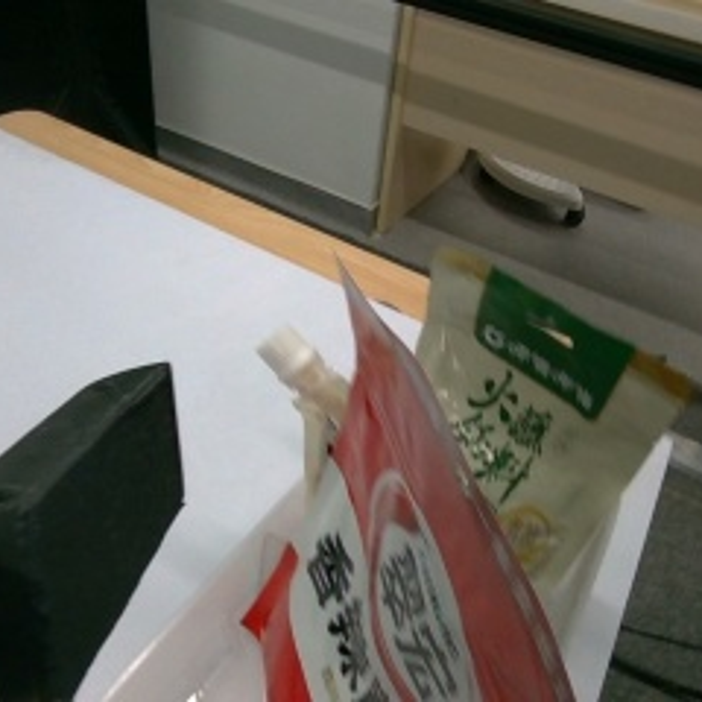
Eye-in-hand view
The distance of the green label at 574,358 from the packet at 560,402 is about three centimetres.
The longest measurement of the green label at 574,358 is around seven centimetres.
